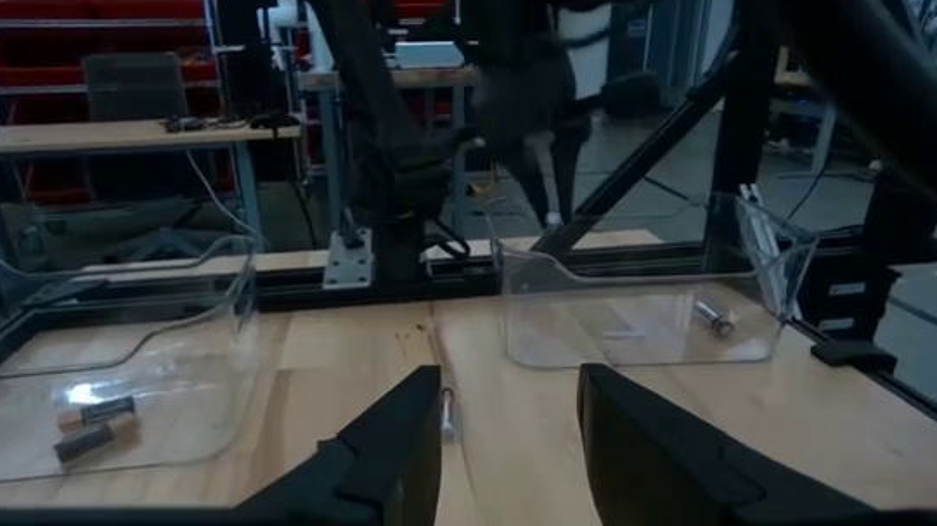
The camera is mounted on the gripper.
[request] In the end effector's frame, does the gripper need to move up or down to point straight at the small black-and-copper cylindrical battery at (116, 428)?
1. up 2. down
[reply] 2
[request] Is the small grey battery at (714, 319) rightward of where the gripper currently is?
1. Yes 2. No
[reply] 1
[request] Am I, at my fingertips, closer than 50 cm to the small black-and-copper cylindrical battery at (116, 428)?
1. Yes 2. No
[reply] 1
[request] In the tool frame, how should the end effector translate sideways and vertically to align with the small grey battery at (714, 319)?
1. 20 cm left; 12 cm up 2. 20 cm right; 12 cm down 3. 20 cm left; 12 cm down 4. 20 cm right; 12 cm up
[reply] 2
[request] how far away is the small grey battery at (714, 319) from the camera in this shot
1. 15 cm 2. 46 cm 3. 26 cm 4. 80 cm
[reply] 2
